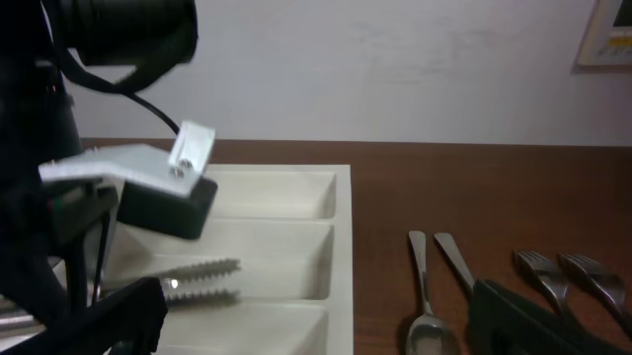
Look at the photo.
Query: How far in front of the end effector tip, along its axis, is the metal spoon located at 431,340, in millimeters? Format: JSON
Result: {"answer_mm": 108}
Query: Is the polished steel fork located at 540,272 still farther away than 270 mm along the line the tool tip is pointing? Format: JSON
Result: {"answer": false}
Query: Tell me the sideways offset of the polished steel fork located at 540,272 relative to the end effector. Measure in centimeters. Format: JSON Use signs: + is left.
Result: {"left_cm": -21.6}
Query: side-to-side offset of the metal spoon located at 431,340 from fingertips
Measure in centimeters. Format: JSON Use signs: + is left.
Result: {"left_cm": -9.5}
